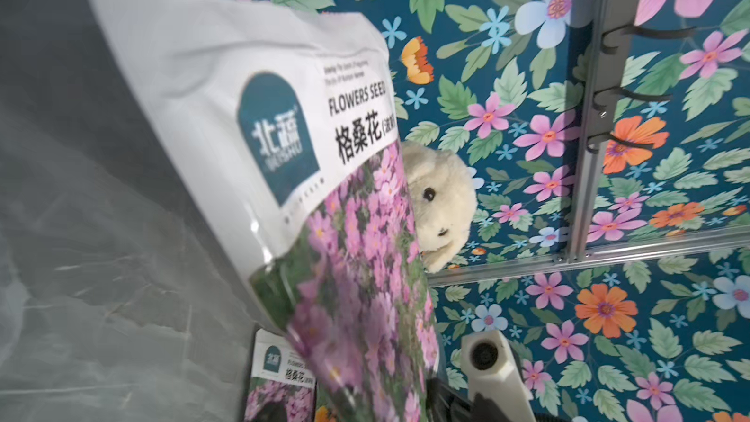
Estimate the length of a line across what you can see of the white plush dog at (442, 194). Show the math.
Physical span: about 12.4 cm
Edge pixels: (434, 150), (453, 255)
Apparent span = sqrt((453 - 434)^2 + (255 - 150)^2) = 107 px
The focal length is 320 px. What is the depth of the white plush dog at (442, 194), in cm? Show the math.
Depth = focal length * physical span / apparent span = 320 * 12.4 / 107 = 37.1 cm
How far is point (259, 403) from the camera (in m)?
0.301
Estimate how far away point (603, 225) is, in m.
0.687
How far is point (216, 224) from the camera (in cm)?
6.1
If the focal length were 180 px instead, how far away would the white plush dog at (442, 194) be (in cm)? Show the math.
Depth = focal length * physical span / apparent span = 180 * 12.4 / 107 = 20.9 cm
